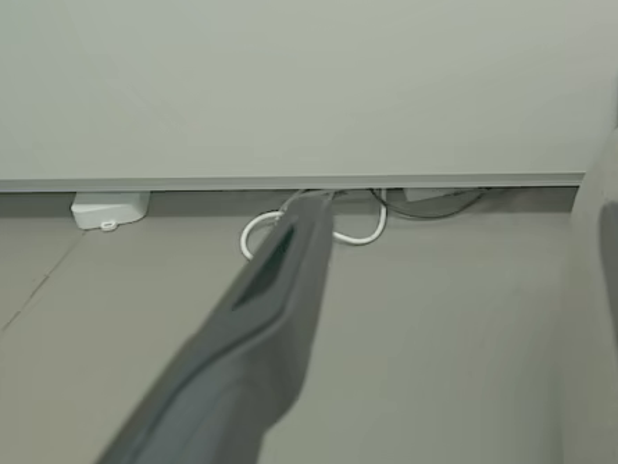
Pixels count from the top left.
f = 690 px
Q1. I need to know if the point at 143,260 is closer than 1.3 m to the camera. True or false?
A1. True

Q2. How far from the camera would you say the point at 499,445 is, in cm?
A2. 64.0 cm

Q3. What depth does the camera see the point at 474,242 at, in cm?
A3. 86.5 cm

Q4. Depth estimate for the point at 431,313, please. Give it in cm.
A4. 78.8 cm

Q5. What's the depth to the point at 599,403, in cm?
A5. 33.1 cm

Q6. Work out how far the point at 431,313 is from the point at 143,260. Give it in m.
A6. 0.393 m

